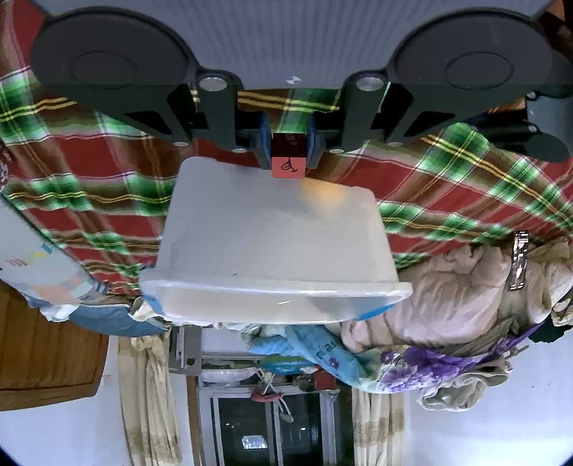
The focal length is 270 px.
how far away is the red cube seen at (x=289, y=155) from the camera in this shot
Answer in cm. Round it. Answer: 12
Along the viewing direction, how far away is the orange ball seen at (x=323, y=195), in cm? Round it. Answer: 28
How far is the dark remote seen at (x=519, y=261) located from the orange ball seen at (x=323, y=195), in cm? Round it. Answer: 59
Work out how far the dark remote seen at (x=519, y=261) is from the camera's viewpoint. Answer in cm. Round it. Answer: 48
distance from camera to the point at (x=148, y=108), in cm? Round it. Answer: 6
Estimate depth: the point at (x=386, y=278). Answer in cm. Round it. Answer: 25
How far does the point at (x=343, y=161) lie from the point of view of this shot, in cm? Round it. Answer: 26
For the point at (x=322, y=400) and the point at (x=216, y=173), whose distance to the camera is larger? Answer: point at (x=322, y=400)
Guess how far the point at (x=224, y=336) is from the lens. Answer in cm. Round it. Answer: 199
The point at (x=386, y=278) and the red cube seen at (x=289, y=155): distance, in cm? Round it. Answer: 18
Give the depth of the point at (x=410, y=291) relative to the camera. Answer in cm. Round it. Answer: 25
